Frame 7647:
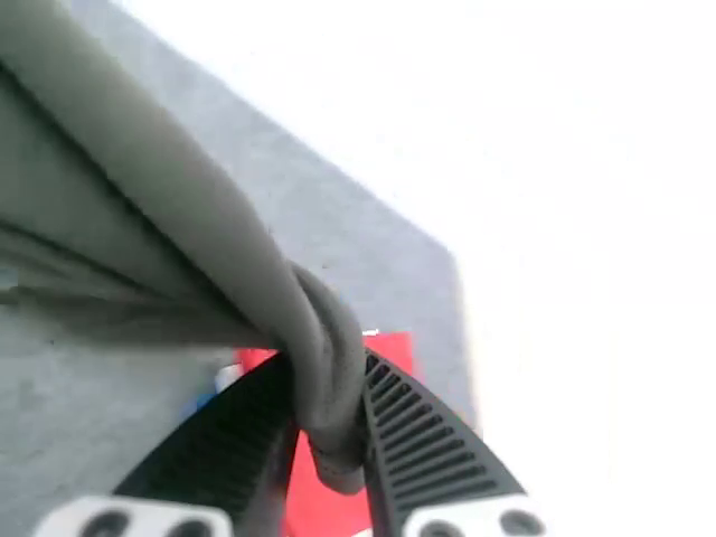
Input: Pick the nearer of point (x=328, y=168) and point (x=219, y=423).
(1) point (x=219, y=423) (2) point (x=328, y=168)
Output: (1)
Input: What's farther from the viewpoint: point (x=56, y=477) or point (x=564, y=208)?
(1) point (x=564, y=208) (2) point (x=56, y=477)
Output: (1)
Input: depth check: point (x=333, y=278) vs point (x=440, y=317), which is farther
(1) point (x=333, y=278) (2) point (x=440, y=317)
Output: (2)
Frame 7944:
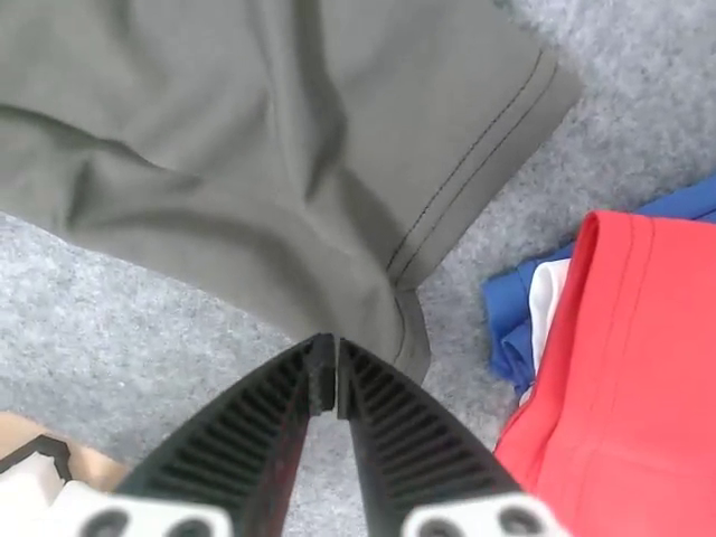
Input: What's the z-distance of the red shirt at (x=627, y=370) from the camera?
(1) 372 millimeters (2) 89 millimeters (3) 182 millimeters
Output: (3)
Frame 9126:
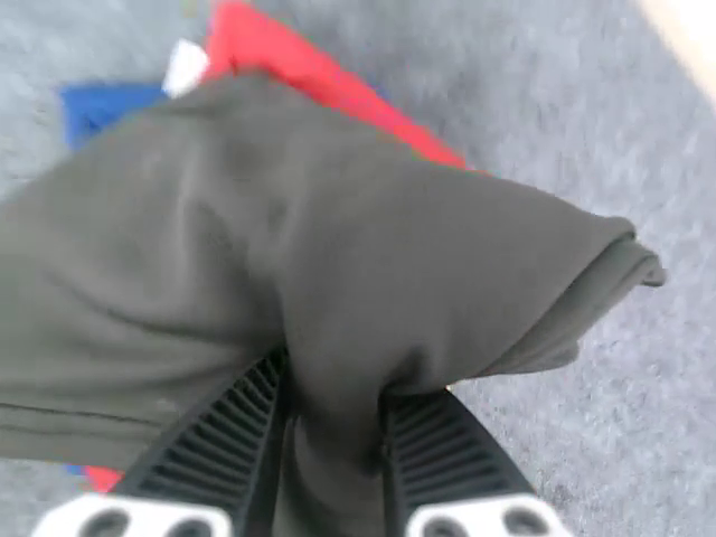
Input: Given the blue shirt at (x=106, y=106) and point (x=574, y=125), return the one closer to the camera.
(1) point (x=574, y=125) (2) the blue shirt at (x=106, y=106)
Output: (2)
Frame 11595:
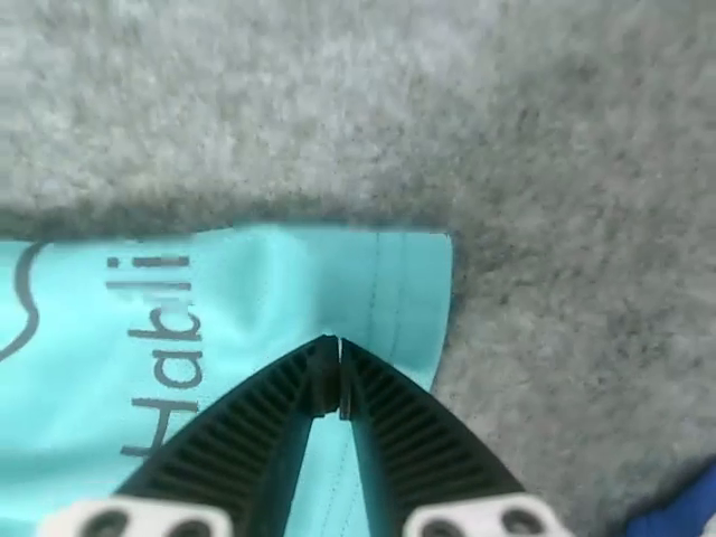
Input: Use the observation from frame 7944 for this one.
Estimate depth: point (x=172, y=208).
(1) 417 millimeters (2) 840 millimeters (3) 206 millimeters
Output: (3)
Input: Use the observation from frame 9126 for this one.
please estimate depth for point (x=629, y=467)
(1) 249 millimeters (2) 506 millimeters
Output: (1)
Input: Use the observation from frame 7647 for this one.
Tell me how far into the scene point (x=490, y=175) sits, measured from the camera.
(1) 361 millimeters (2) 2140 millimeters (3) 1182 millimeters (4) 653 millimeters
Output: (4)
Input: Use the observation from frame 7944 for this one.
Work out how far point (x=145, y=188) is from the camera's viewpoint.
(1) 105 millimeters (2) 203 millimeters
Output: (2)
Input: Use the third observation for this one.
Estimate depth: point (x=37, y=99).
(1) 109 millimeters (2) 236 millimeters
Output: (2)
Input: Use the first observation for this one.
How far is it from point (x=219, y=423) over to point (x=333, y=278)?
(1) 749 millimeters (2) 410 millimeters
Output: (2)
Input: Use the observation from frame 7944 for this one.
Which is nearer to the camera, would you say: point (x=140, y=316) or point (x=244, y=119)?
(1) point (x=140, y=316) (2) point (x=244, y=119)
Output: (2)
